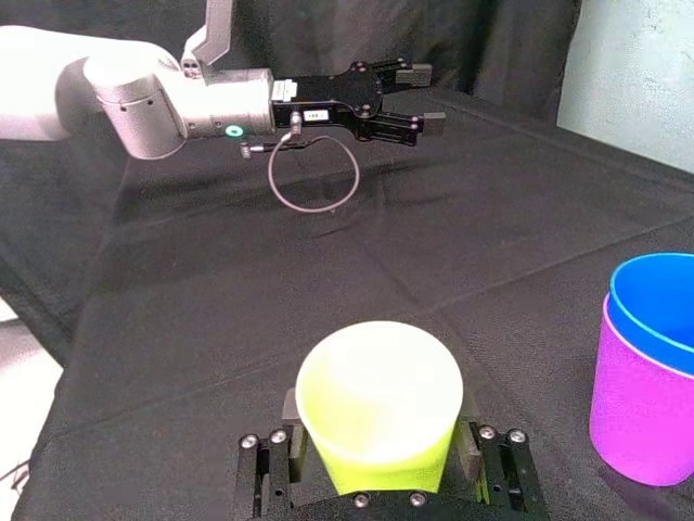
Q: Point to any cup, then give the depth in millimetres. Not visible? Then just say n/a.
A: x=380, y=403, 180 millimeters
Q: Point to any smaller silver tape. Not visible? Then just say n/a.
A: n/a
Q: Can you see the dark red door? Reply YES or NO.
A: NO
